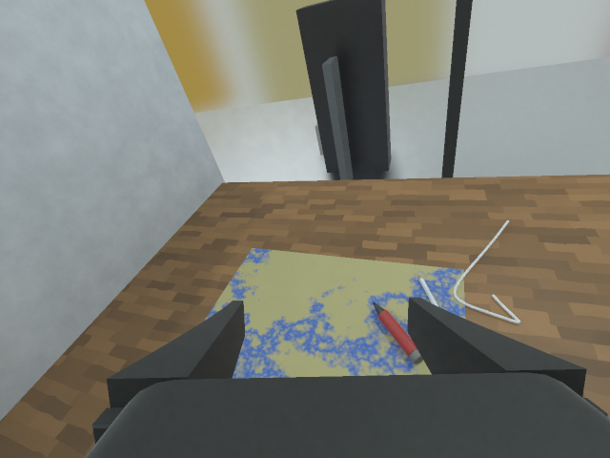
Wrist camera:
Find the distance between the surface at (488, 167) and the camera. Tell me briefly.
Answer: Approximately 226.1 centimeters.
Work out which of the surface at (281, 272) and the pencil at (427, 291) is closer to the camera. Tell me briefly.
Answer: Going with the pencil at (427, 291).
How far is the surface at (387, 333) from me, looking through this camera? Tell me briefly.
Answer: 41.3 centimeters, roughly.
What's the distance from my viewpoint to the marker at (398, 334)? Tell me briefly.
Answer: 39.1 centimeters or so.
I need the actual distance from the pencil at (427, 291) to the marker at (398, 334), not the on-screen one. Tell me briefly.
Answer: Estimated: 9.2 centimeters.
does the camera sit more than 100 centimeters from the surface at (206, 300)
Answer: No
